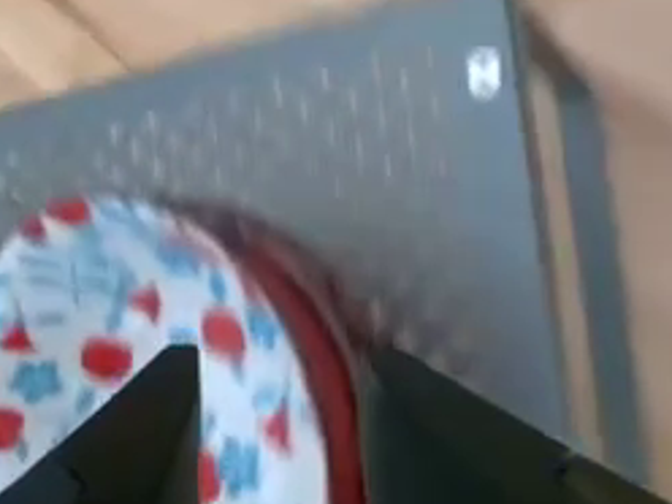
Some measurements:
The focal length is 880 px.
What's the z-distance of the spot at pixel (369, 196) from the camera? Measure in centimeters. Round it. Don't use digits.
Twenty-six centimetres
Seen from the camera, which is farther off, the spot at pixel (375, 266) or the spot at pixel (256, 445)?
The spot at pixel (375, 266)
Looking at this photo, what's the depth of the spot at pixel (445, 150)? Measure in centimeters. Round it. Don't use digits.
Twenty-five centimetres
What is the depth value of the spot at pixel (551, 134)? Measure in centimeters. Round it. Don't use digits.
Thirty-nine centimetres
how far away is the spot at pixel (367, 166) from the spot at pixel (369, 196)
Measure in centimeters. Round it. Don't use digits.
One centimetre
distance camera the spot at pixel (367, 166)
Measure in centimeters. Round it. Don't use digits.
Twenty-six centimetres
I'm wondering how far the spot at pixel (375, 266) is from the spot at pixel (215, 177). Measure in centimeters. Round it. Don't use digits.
Six centimetres
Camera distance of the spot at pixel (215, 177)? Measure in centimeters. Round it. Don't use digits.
Twenty-eight centimetres
